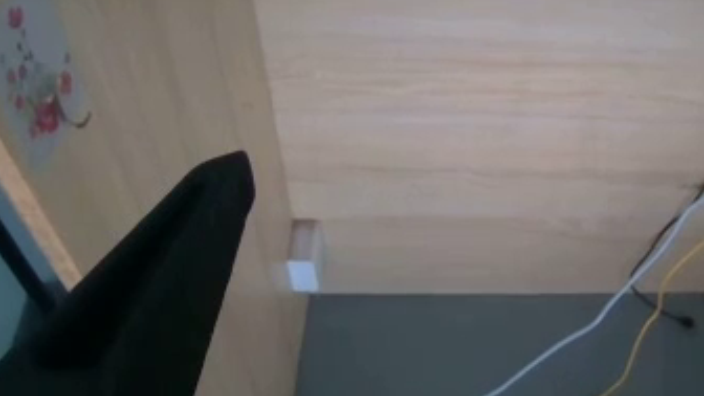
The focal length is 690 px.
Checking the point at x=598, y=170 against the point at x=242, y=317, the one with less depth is the point at x=242, y=317.
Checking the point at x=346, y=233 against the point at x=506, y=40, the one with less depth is the point at x=506, y=40.
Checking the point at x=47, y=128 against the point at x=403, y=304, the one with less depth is the point at x=47, y=128.
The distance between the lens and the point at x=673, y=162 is 103.8cm.
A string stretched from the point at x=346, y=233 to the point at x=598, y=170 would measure 43.9cm.
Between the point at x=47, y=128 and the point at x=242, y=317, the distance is 47.8cm.
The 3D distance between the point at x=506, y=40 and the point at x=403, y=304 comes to 59.8cm.
